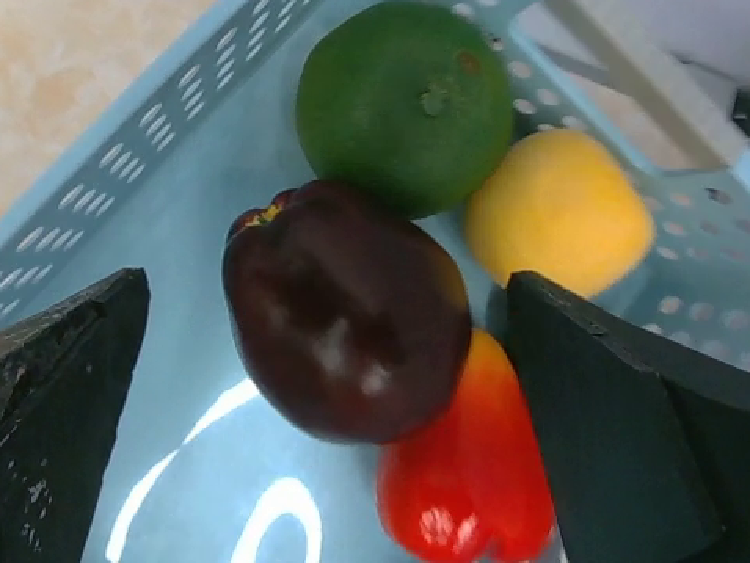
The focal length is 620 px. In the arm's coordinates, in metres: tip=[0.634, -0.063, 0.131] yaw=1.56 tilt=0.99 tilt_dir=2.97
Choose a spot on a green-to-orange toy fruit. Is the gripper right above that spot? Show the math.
Green-to-orange toy fruit: pixel (404, 115)
Where the gripper would land: (308, 274)
Gap right in the image: about 0.031 m
Gap up in the image: about 0.049 m
Image right, in the arm's axes = (cos(yaw), sin(yaw)) = (cos(1.56), sin(1.56)) = (0.011, 1.000)
Image up, in the arm's axes = (-sin(yaw), cos(yaw)) = (-1.000, 0.011)
Move = gap right * image right + gap up * image up = 0.031 * (0.011, 1.000) + 0.049 * (-1.000, 0.011) = (-0.049, 0.032) m
New position = tip + move = (0.634, -0.063) + (-0.049, 0.032) = (0.585, -0.031) m
Distance to move = sqrt((-0.049)^2 + 0.032^2) = 0.059 m
Lined up (within 0.02 m)? 0.059 >= 0.02, so no
